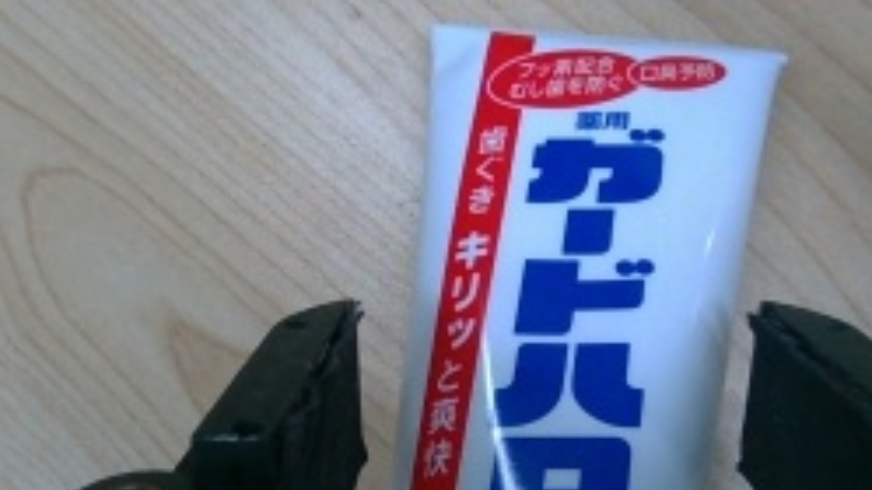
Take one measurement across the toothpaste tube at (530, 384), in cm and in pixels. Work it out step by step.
Real span: about 4.0 cm
Opposite edges: (406, 371), (716, 404)
Span in the image = sqrt((716 - 406)^2 + (404 - 371)^2) = 312 px
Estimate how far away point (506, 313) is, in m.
0.106
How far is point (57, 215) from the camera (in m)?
0.141
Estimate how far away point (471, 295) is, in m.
0.108
